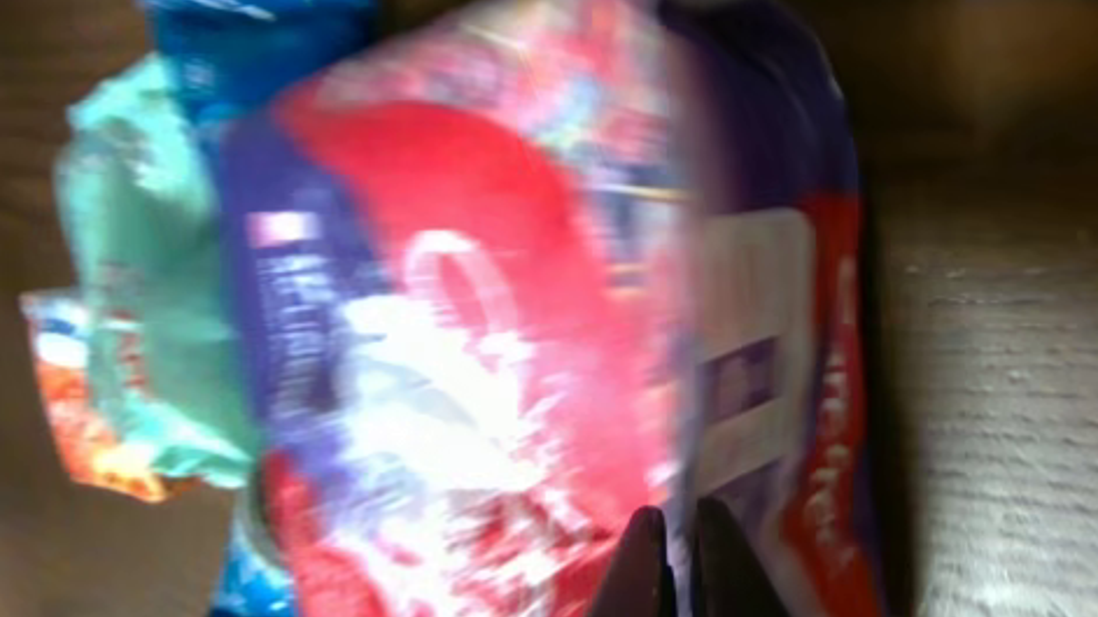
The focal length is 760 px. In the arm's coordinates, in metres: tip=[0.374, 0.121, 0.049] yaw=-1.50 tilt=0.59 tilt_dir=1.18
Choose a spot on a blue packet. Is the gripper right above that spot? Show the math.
Blue packet: pixel (255, 29)
Going straight down, the gripper lands at: (823, 423)
Offset right in the picture ≈ -0.129 m
Offset up in the picture ≈ 0.080 m
Picture right, in the arm's axes = (cos(yaw), sin(yaw)) = (cos(-1.50), sin(-1.50)) = (0.071, -0.997)
Picture up, in the arm's axes = (-sin(yaw), cos(yaw)) = (0.997, 0.071)
Move = offset right × picture right + offset up × picture up = -0.129 × (0.071, -0.997) + 0.080 × (0.997, 0.071) = (0.071, 0.134) m
New position = tip + move = (0.374, 0.121) + (0.071, 0.134) = (0.445, 0.255) m
Distance to move = √(0.071² + 0.134²) = 0.152 m
Lined up (within 0.02 m)? 0.152 ≥ 0.02, so no
